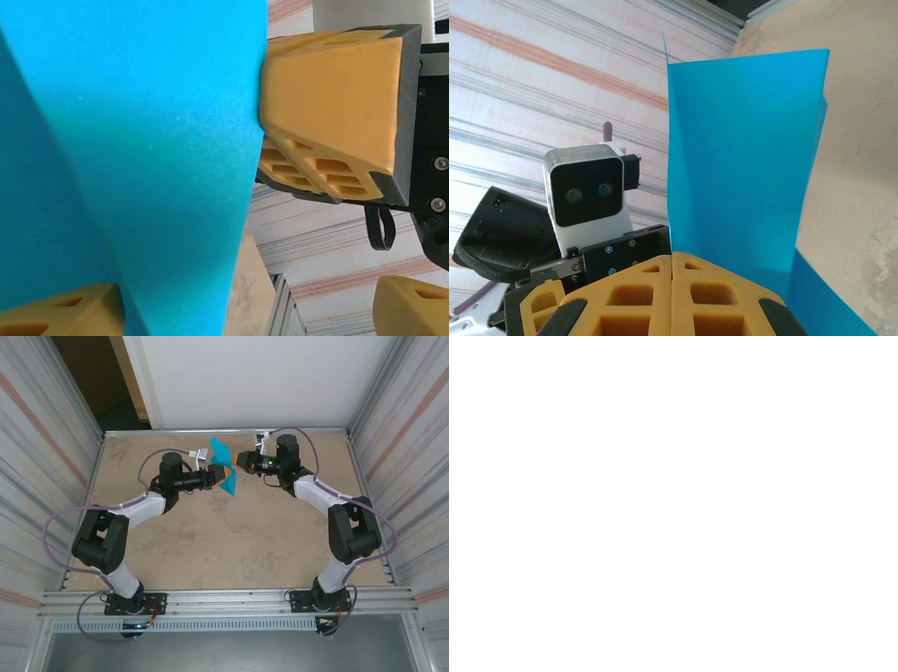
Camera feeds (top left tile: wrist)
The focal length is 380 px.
The distance from the fingertips to the paper plane at (110, 118) is 2.2 in.
